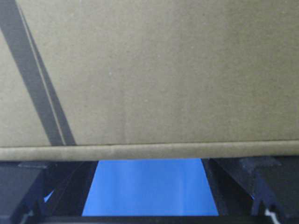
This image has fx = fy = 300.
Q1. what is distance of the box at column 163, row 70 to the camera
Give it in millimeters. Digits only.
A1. 81

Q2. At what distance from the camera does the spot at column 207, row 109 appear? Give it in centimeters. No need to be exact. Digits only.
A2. 9

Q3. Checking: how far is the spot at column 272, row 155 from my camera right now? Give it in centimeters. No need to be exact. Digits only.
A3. 9

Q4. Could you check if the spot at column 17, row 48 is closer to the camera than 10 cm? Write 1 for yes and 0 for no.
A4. 1

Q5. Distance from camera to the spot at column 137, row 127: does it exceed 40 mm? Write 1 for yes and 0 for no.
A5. 1

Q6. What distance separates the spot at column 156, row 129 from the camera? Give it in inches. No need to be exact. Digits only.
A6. 3

